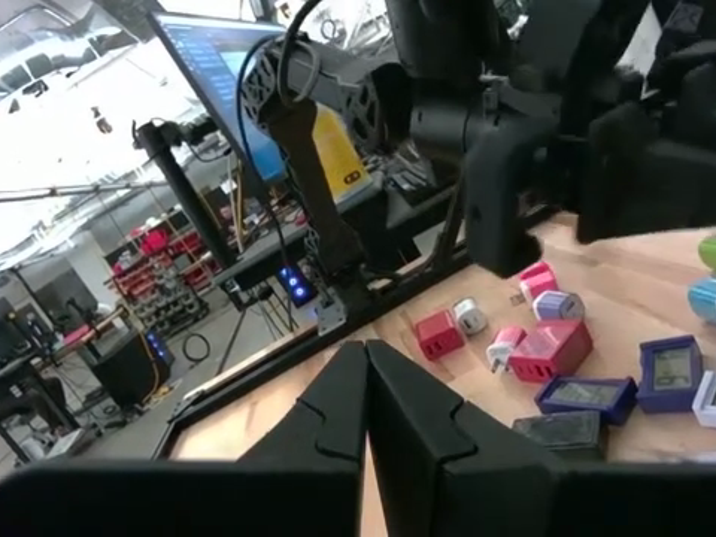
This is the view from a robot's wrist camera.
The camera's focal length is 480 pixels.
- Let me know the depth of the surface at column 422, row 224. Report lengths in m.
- 1.05 metres
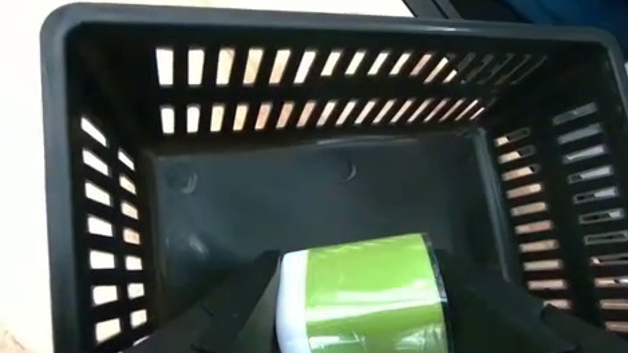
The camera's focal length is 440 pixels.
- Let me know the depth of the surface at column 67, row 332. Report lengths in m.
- 0.08 metres
